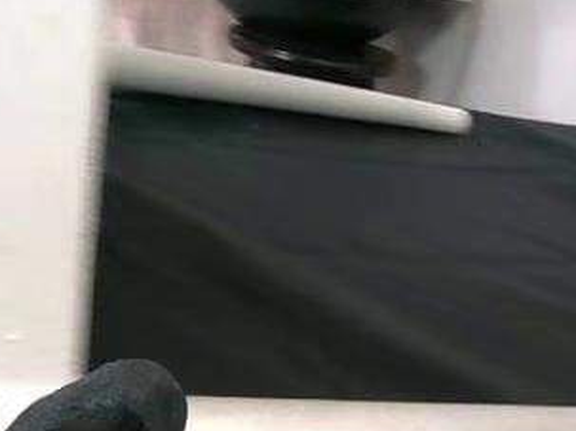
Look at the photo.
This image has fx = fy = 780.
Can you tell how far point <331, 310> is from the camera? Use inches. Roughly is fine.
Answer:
16 inches.
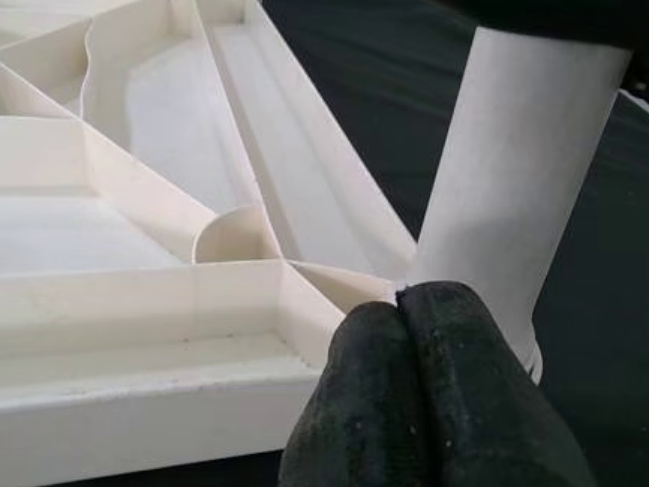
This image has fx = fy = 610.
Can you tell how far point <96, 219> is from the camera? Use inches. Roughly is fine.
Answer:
10 inches.
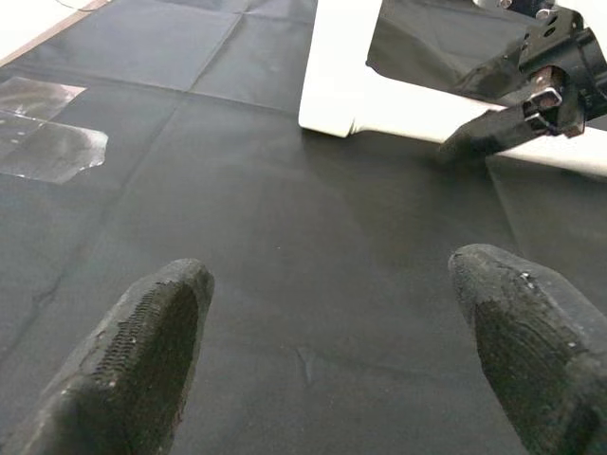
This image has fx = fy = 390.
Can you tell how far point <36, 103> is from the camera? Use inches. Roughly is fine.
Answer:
13 inches.
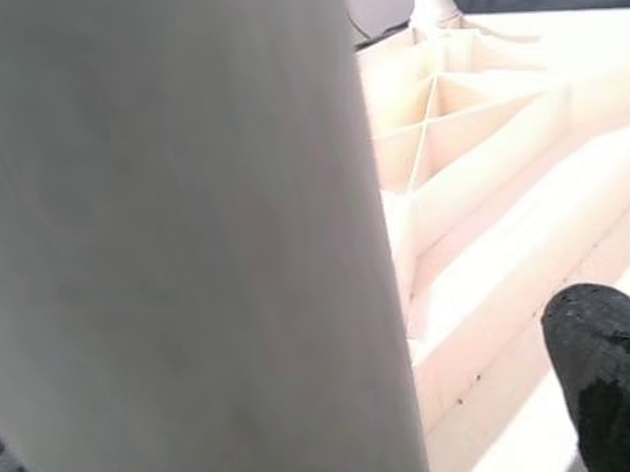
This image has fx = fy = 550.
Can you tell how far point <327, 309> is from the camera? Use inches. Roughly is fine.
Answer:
2 inches.
